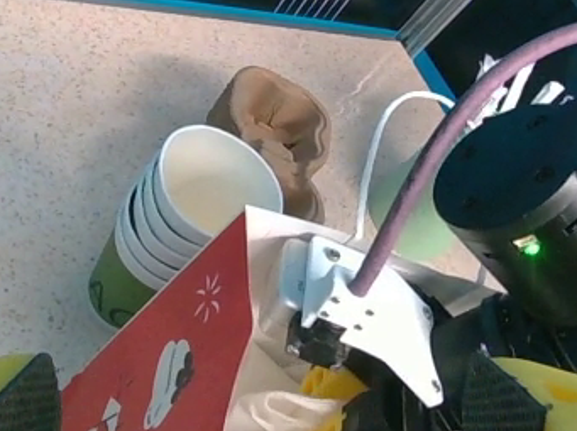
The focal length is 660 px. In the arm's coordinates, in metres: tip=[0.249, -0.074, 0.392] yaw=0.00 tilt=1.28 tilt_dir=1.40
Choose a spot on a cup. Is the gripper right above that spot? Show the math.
Cup: at (208, 173)
Going straight down, the gripper lands: below the image
Error right in the image ≈ 0.089 m
Error up in the image ≈ 0.254 m
Image right, in the arm's axes = (cos(yaw), sin(yaw)) = (cos(0.00), sin(0.00)) = (1.000, 0.000)
Image up, in the arm's axes = (-sin(yaw), cos(yaw)) = (0.000, 1.000)
Move = error right * image right + error up * image up = 0.089 * (1.000, 0.000) + 0.254 * (0.000, 1.000) = (0.089, 0.254) m
Target = tip + move = (0.249, -0.074) + (0.089, 0.254) = (0.338, 0.180) m
Distance to move = sqrt(0.089^2 + 0.254^2) = 0.269 m
Lined up (within 0.02 m)? 0.269 >= 0.02, so no
